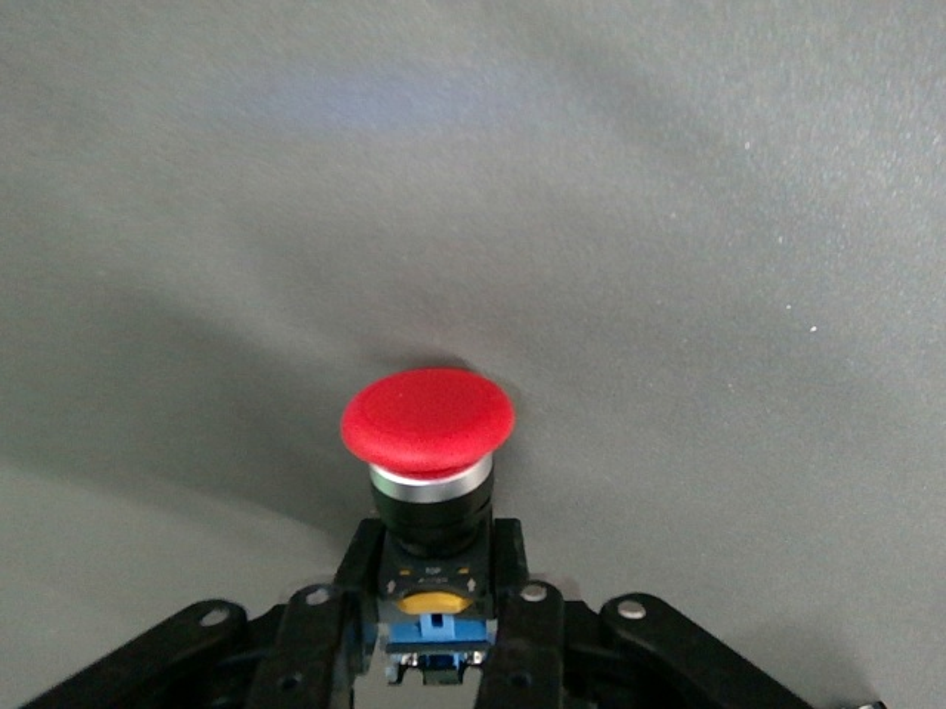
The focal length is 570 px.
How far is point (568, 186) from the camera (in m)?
0.126
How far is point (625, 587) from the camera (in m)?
0.180
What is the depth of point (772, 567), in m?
0.174
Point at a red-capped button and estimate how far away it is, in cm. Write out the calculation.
Location: (424, 424)
Edge pixels: (342, 423), (513, 423)
Apparent size = 513 - 342 = 171 px
Real size ~ 3.7 cm
Distance = focal length * real size / apparent size = 570 * 3.7 / 171 = 12.3 cm
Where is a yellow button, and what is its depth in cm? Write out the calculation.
Location: (435, 601)
Edge pixels: (396, 603), (470, 603)
Apparent size = 470 - 396 = 74 px
Real size ~ 1.6 cm
Distance = focal length * real size / apparent size = 570 * 1.6 / 74 = 12.3 cm
